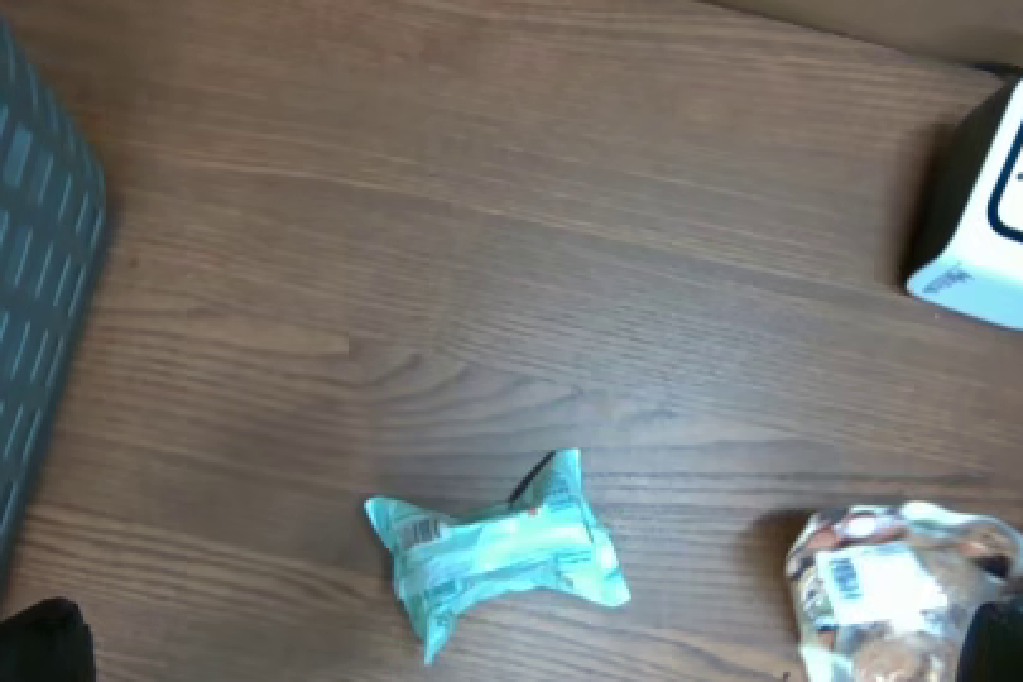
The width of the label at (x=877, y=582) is 0.04 m.
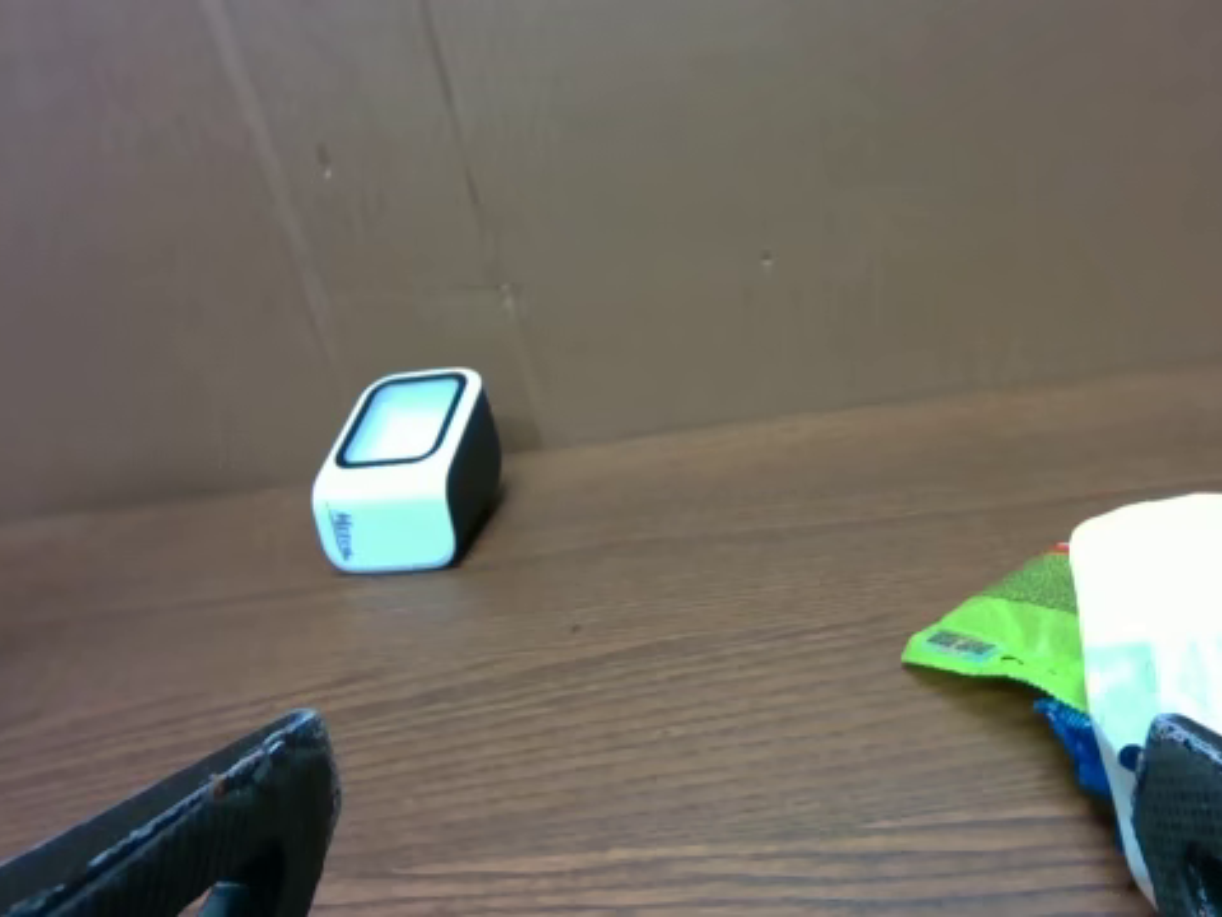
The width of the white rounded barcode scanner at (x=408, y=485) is 0.11 m.
